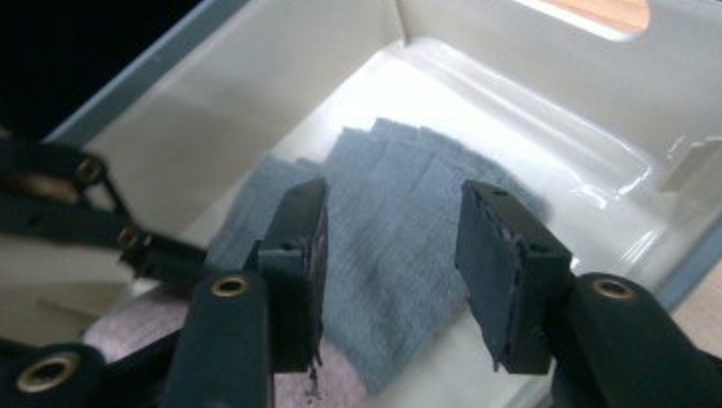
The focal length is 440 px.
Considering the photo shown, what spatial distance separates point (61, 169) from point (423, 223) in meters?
0.129

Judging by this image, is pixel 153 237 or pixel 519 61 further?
pixel 519 61

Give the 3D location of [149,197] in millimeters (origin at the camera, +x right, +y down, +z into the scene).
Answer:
(-105, -3, 212)

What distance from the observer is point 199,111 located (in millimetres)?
203

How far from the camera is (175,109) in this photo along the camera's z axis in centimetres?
19.5

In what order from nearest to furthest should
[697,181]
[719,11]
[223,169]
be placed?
[719,11] < [697,181] < [223,169]

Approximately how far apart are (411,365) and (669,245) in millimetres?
112

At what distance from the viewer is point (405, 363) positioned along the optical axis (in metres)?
0.167

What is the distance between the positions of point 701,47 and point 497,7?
82mm

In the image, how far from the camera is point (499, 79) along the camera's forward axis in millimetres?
223

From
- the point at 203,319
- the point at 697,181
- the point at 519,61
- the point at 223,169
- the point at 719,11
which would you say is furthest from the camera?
the point at 223,169

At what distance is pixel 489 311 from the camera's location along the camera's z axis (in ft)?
0.290

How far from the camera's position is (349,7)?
224 millimetres

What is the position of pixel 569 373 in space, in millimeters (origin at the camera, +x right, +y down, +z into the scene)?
(33, 27, 69)

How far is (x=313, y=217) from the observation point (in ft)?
0.289

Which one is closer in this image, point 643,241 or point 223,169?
point 643,241

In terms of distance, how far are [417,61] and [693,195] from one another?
0.145 meters

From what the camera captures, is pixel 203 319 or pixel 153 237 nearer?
pixel 203 319

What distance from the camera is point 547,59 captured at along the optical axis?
19.1 centimetres

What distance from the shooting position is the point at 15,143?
0.108 metres

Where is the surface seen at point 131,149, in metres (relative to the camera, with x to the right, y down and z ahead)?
(-0.104, -0.025, 0.192)

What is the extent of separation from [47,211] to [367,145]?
0.132 m

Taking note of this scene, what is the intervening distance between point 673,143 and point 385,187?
0.114m
